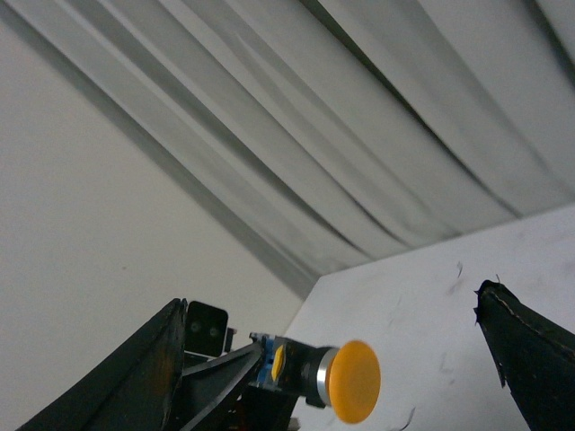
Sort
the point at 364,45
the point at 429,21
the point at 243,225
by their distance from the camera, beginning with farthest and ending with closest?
the point at 243,225, the point at 364,45, the point at 429,21

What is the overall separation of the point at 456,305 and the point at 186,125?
2.140 feet

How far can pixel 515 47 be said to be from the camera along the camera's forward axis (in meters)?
0.379

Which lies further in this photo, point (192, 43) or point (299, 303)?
point (299, 303)

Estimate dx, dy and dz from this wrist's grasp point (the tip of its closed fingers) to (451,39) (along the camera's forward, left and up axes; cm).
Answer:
(29.9, -17.6, 22.7)

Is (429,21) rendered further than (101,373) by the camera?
Yes

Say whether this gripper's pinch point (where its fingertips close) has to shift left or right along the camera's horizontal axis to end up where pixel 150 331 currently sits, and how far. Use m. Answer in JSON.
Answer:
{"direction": "left", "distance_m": 0.040}

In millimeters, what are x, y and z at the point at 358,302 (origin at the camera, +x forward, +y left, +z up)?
(778, -153, -179)

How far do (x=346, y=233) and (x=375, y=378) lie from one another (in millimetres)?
642

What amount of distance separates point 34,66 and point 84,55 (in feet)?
0.505

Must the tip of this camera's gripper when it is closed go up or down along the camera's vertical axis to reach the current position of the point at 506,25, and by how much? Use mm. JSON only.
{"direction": "up", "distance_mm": 225}

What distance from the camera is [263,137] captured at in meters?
0.704

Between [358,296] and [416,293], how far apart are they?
0.174m

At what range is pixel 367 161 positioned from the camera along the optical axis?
0.622 metres

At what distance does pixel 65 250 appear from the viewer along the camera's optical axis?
802mm

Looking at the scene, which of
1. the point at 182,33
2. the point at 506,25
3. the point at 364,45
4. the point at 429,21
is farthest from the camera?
the point at 182,33

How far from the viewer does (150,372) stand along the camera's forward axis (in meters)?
0.079

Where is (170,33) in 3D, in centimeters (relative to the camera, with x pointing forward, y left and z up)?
(62.8, 20.9, 33.0)

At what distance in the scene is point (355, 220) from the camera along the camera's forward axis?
0.765m

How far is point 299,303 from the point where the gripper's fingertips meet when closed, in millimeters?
942

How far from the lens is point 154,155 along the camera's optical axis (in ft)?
3.069

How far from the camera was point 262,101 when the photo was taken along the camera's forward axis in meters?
0.631

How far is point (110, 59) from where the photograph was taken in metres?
0.770

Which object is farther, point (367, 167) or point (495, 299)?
point (367, 167)

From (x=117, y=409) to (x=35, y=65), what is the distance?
1.066m

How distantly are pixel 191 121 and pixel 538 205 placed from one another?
667 mm

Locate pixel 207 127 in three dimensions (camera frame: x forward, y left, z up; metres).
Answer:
(0.770, 0.174, 0.200)
